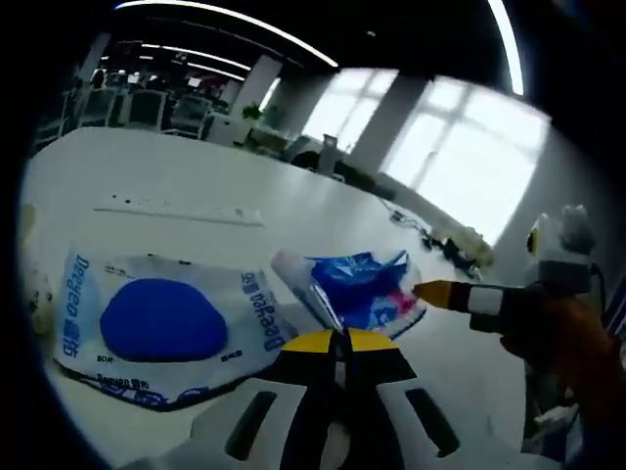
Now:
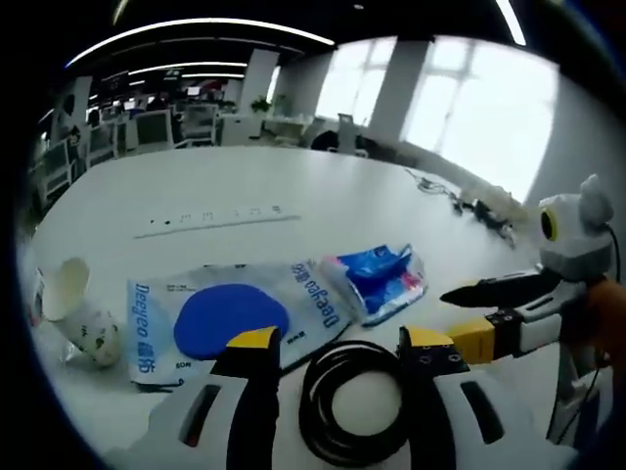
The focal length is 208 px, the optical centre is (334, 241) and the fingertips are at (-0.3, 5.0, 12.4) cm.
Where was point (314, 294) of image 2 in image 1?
[259, 309]
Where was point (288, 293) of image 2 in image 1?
[230, 303]
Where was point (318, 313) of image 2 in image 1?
[260, 332]
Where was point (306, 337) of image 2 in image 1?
[242, 357]
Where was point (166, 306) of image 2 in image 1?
[101, 289]
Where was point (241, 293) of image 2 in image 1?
[180, 292]
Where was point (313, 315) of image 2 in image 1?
[254, 334]
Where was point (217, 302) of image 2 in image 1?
[153, 296]
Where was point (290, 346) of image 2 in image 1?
[224, 365]
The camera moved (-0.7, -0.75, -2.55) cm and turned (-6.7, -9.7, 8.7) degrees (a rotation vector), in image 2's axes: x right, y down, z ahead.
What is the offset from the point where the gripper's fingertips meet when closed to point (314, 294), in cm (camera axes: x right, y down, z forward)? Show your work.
Same point in image 1: (259, 309)
Lens distortion: small
Without the rotation = (259, 309) rotated by (6.7, 9.7, -8.7) degrees = (307, 288)
Disparity in x = 307 - 314 = -7 px, too small to triangulate
Estimated depth: about 20.3 cm
Right of the camera = (x - centre x) * depth / focal length = (314 - 334) * 20.3 / 208 = -2.0 cm
Down from the camera = (y - centre y) * depth / focal length = (294 - 241) * 20.3 / 208 = 5.2 cm
Offset = (right, down, depth) - fingertips = (-2.0, 5.2, 20.3) - (-0.3, 5.0, 12.4) = (-1.7, 0.2, 7.9) cm
Between the fingers? no
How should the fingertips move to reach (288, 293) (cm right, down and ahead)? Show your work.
Same point in image 1: (230, 303)
Lens distortion: too large to triangulate
Estimated depth: about 20.8 cm
Right of the camera: about -4.8 cm
Down from the camera: about 5.4 cm
Offset = (right, down, depth) - fingertips = (-4.8, 5.4, 20.8) - (-0.3, 5.0, 12.4) = (-4.5, 0.4, 8.4) cm
Between the fingers? no
